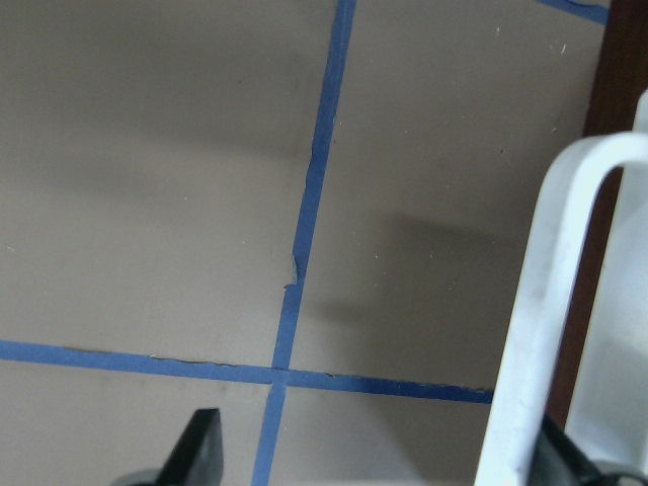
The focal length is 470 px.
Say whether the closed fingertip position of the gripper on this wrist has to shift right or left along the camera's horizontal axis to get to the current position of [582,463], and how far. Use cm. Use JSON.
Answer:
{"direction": "right", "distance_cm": 5.0}

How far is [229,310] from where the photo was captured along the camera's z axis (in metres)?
0.259

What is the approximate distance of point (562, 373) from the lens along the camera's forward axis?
0.275 metres

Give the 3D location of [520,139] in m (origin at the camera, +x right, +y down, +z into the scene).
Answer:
(0.115, -0.061, 0.281)

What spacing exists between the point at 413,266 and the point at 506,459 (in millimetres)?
149

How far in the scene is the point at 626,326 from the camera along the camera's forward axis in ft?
0.531

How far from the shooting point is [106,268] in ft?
0.792

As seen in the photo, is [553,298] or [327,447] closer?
[553,298]

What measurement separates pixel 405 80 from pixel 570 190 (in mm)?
143

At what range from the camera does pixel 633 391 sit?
16.1 centimetres

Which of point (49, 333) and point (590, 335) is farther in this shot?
point (49, 333)

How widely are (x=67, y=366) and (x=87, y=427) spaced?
3.7cm

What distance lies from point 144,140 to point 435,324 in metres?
0.196

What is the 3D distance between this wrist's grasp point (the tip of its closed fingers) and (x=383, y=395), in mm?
134

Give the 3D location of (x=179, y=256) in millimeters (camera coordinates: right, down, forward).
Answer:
(-80, 9, 249)

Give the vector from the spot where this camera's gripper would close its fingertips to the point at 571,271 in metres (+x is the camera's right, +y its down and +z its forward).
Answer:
(0.063, -0.050, -0.016)

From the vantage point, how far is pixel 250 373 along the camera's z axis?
0.874 ft

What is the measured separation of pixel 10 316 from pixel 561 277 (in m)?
0.251

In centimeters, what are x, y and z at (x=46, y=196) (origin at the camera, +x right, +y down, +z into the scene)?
(-14.0, -2.1, 23.0)

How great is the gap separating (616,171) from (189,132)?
0.768 ft

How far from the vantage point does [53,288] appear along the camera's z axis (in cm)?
23.7

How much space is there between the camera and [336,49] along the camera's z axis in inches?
9.85

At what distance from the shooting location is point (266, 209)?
0.255 metres

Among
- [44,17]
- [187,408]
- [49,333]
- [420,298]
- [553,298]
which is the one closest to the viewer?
[553,298]

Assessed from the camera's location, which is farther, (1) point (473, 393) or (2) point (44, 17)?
(1) point (473, 393)

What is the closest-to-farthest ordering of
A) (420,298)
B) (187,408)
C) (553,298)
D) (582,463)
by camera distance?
1. (582,463)
2. (553,298)
3. (187,408)
4. (420,298)

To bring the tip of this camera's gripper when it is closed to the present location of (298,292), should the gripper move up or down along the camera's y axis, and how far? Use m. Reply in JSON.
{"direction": "up", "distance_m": 0.030}
